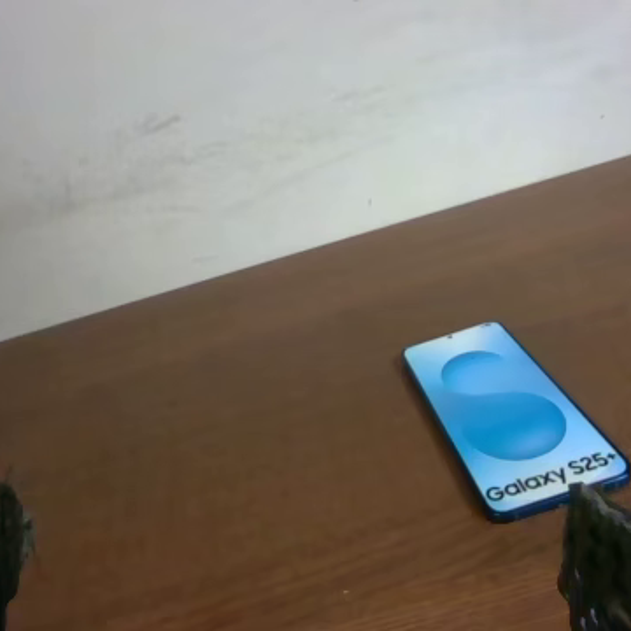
gripper tip distance to the phone @ x=531, y=444 = 0.25 m
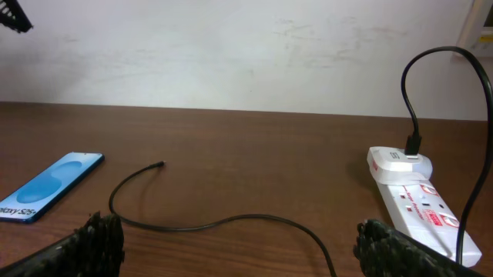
gripper tip distance to the white adapter @ x=421, y=215 = 0.29 m
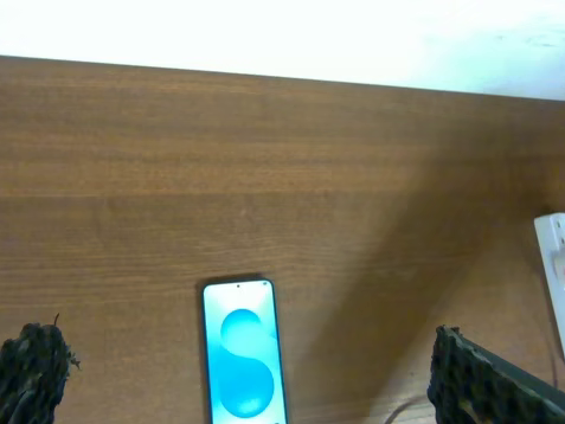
gripper tip distance to the phone @ x=244, y=360 = 0.31 m
